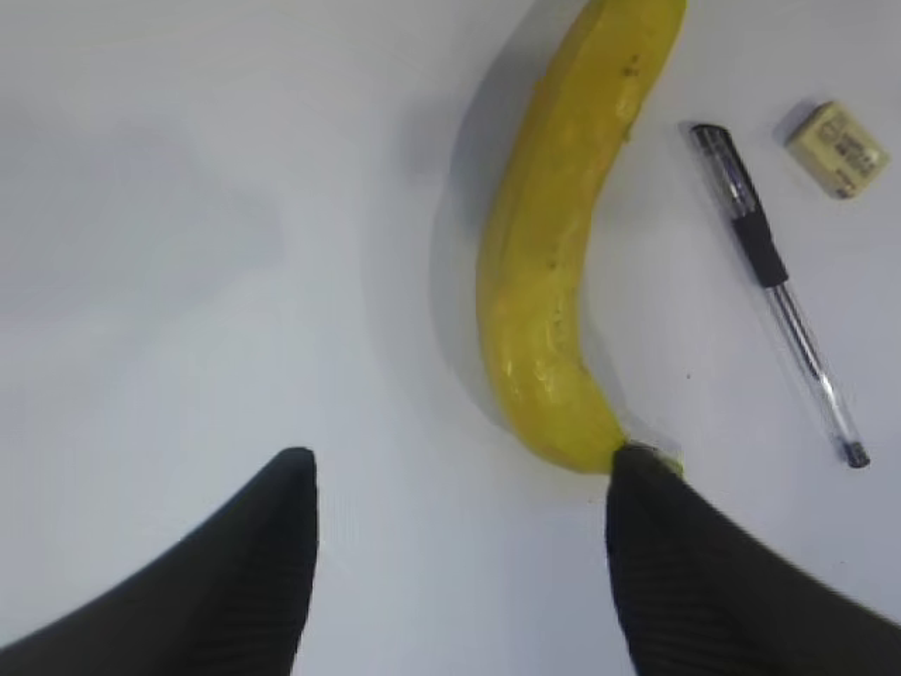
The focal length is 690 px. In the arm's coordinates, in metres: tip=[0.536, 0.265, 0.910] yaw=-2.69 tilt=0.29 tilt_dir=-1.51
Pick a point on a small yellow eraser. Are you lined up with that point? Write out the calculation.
Small yellow eraser: pixel (831, 144)
Where the gripper would land: (416, 360)
Offset right in the picture: about 0.156 m
Offset up in the picture: about 0.082 m
Picture right, in the arm's axes = (cos(yaw), sin(yaw)) = (cos(-2.69), sin(-2.69)) = (-0.900, -0.436)
Picture up, in the arm's axes = (-sin(yaw), cos(yaw)) = (0.436, -0.900)
Move = offset right * picture right + offset up * picture up = 0.156 * (-0.900, -0.436) + 0.082 * (0.436, -0.900) = (-0.105, -0.142) m
New position = tip + move = (0.536, 0.265) + (-0.105, -0.142) = (0.431, 0.123) m
Length of the move = sqrt((-0.105)^2 + (-0.142)^2) = 0.177 m
Lined up (within 0.02 m)? 0.177 >= 0.02, so no
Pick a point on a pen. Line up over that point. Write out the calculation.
Pen: pixel (736, 193)
Where the gripper would land: (416, 360)
Offset right in the picture: about 0.121 m
Offset up in the picture: about 0.065 m
Picture right, in the arm's axes = (cos(yaw), sin(yaw)) = (cos(-2.69), sin(-2.69)) = (-0.900, -0.436)
Picture up, in the arm's axes = (-sin(yaw), cos(yaw)) = (0.436, -0.900)
Move = offset right * picture right + offset up * picture up = 0.121 * (-0.900, -0.436) + 0.065 * (0.436, -0.900) = (-0.081, -0.111) m
New position = tip + move = (0.536, 0.265) + (-0.081, -0.111) = (0.455, 0.154) m
Length of the move = sqrt((-0.081)^2 + (-0.111)^2) = 0.137 m
Lined up before moving (within 0.02 m)? 0.137 >= 0.02, so no
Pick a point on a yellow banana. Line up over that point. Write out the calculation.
Yellow banana: pixel (608, 62)
Where the gripper would land: (416, 360)
Offset right in the picture: about 0.061 m
Offset up in the picture: about 0.104 m
Picture right, in the arm's axes = (cos(yaw), sin(yaw)) = (cos(-2.69), sin(-2.69)) = (-0.900, -0.436)
Picture up, in the arm's axes = (-sin(yaw), cos(yaw)) = (0.436, -0.900)
Move = offset right * picture right + offset up * picture up = 0.061 * (-0.900, -0.436) + 0.104 * (0.436, -0.900) = (-0.010, -0.120) m
New position = tip + move = (0.536, 0.265) + (-0.010, -0.120) = (0.526, 0.145) m
Length of the move = sqrt((-0.010)^2 + (-0.120)^2) = 0.120 m
Lined up before moving (within 0.02 m)? 0.120 >= 0.02, so no
